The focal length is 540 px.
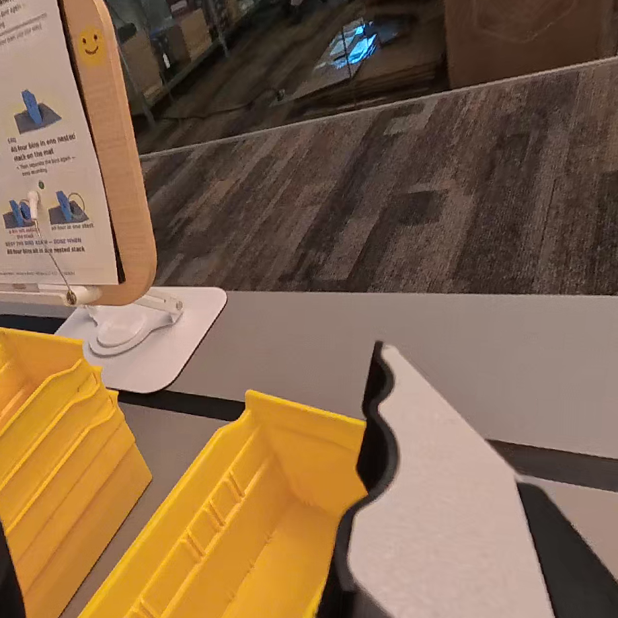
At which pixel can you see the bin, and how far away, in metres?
[218,573], 0.324 metres

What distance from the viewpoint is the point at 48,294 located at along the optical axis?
43.1 centimetres

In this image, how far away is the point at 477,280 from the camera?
167.6cm

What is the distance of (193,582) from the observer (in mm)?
300

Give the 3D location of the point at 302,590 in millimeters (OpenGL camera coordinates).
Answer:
(-7, -183, -337)

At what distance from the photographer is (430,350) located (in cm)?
48.8

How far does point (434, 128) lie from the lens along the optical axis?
8.232ft

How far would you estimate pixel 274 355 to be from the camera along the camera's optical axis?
1.721ft

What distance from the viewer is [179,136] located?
349.6cm

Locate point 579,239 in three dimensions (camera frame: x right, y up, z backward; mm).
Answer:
(677, 157, -1713)

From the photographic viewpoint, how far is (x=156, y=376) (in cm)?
53.4

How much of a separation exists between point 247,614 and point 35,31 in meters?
0.422
